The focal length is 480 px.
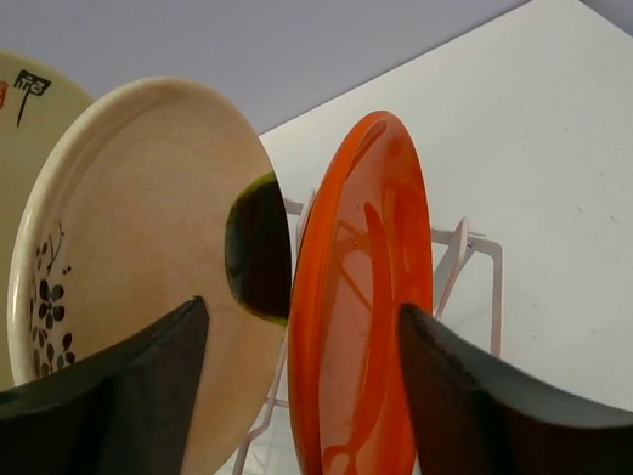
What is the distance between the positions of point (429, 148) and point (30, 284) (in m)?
0.527

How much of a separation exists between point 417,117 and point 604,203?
0.244m

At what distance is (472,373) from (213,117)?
0.484ft

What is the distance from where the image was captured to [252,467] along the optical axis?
41.0 centimetres

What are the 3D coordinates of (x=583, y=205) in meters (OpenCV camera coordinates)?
(0.309, -0.036, 0.544)

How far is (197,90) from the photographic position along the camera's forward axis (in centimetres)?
17.8

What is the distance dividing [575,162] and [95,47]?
0.533m

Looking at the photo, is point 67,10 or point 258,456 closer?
point 67,10

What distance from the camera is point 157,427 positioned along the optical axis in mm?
105

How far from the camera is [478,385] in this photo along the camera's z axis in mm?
82

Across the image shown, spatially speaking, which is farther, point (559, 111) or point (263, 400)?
point (559, 111)

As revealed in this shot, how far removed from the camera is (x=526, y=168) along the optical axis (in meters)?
0.571

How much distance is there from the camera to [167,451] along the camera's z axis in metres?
0.111

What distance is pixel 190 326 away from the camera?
131mm

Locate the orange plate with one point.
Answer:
(359, 326)

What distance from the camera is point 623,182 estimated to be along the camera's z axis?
22.06 inches

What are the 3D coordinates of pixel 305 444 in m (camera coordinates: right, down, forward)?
(-0.003, 0.051, 0.115)

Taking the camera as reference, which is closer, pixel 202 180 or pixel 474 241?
pixel 202 180
